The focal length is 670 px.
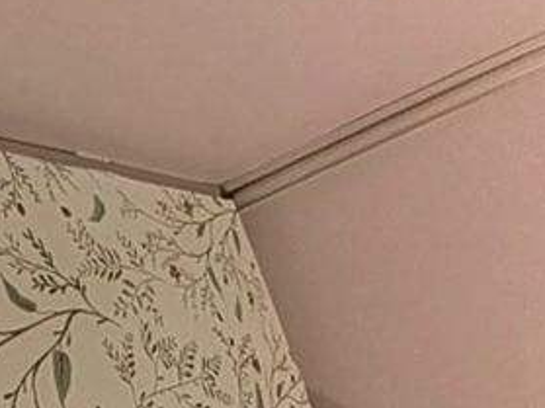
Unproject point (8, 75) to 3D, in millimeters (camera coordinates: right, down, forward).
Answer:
(-128, -67, 309)

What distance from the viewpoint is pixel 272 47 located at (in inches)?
16.79

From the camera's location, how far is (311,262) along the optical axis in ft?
2.355

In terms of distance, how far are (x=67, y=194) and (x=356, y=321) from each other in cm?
39.4

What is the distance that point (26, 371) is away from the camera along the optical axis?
0.949ft

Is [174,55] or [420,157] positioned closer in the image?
[174,55]

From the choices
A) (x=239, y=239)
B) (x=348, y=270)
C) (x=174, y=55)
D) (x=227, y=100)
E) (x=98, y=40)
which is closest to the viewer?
(x=98, y=40)

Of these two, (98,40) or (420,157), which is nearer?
(98,40)

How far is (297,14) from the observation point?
0.397 metres

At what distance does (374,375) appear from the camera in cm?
68.7

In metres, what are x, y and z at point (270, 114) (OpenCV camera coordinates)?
(-0.001, -0.074, 0.551)

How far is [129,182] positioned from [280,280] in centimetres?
28.4

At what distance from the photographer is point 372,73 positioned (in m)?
0.562

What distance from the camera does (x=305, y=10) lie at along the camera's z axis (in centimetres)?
39.5

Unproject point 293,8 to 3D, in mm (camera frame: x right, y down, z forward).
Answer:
(15, -116, 387)

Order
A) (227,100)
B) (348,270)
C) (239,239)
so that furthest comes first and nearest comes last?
(348,270)
(239,239)
(227,100)

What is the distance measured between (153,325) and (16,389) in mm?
152

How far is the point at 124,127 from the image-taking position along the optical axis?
0.443m

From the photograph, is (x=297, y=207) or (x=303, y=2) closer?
(x=303, y=2)

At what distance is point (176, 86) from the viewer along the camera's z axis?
42.1cm

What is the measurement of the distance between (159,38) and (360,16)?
0.153 metres

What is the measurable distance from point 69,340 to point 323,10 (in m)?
0.249

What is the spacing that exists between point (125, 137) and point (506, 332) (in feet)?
1.427
